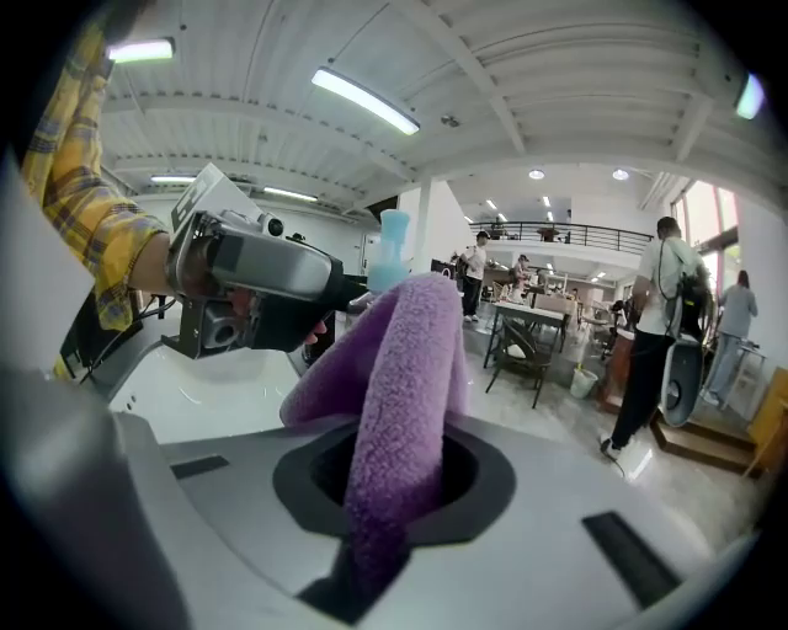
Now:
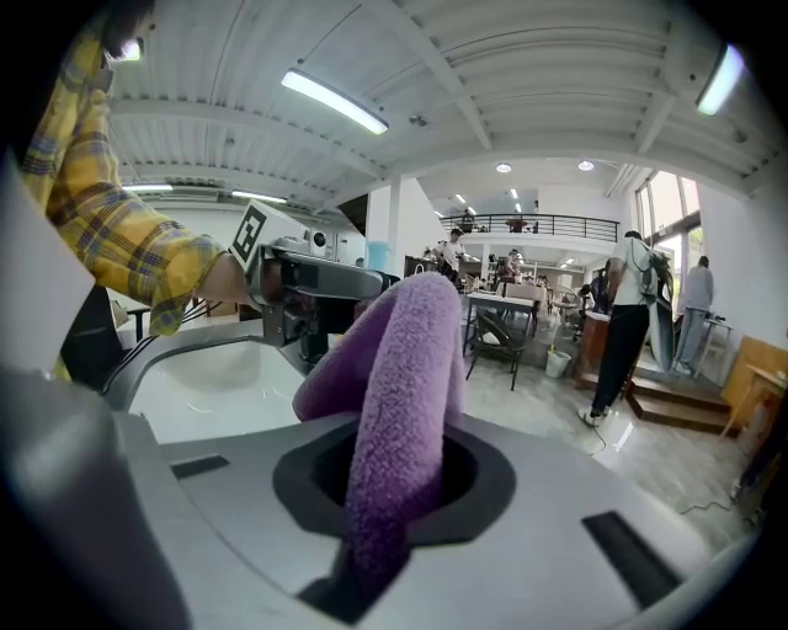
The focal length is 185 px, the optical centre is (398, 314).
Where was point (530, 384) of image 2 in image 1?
[552, 403]
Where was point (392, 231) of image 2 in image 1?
[420, 235]
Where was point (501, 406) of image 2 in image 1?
[520, 424]
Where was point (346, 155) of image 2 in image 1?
[377, 156]
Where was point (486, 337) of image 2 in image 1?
[512, 350]
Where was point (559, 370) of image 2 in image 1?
[584, 391]
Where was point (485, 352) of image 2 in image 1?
[508, 365]
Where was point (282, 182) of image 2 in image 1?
[313, 181]
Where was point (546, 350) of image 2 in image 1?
[572, 367]
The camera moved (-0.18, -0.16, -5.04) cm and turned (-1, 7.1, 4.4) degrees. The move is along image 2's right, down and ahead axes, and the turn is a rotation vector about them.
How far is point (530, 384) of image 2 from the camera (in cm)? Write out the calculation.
Match in image 1: (552, 403)
Lens distortion: too large to triangulate
Depth by eye ≈ 155.9 cm
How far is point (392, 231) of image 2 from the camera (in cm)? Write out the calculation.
Match in image 1: (420, 235)
Lens distortion: small
Corrected for the turn = (420, 235) rotated by (1, -7.1, -4.4) degrees = (391, 231)
Parallax in x = 391 − 392 = -1 px, too small to triangulate
Depth by eye ≈ 293.1 cm
